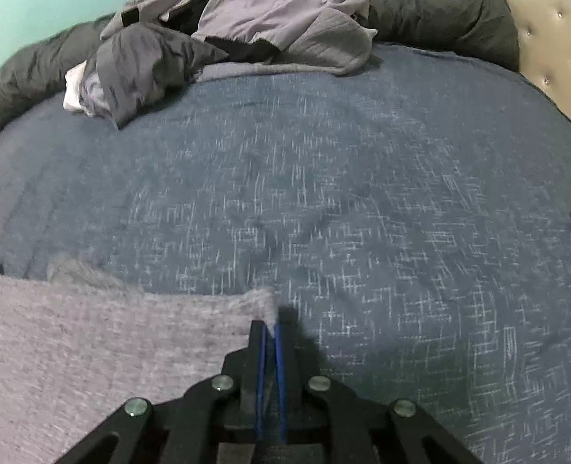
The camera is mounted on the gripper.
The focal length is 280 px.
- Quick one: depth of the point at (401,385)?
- 0.12 m or so.
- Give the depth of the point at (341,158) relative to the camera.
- Depth: 0.24 m.
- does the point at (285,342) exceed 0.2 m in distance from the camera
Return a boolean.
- false
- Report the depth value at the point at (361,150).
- That's 0.24 m.
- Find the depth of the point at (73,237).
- Roughly 0.20 m.
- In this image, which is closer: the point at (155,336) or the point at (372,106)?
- the point at (155,336)
